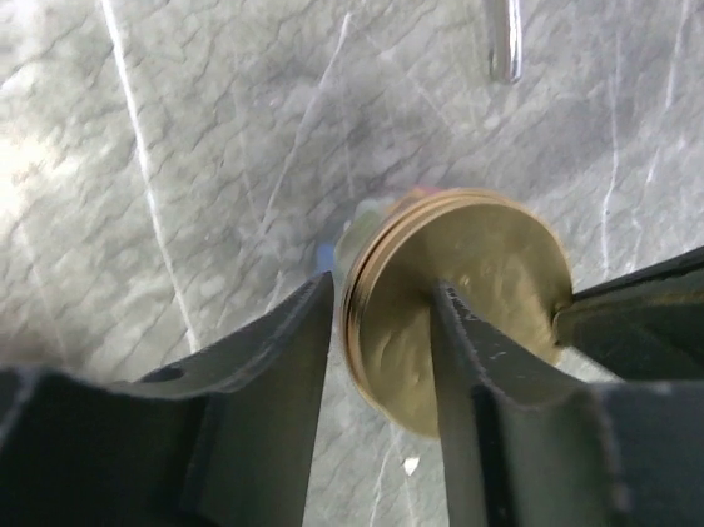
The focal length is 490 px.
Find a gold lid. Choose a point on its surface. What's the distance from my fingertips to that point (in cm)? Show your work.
Where the fingertips would meet: at (379, 288), depth ≈ 14.9 cm
Gold lid: at (471, 238), depth ≈ 15.4 cm
Ahead = object depth − fingertip depth = 15.4 − 14.9 = 0.5 cm
Right of the fingertips ≈ 2.9 cm
Down from the fingertips ≈ -1.5 cm
Total distance = √(ahead² + right² + down²) = √(0.5² + 2.9² + (-1.5)²) = 3.3 cm
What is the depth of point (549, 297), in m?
0.172
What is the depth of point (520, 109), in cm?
23.7
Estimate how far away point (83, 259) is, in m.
0.167
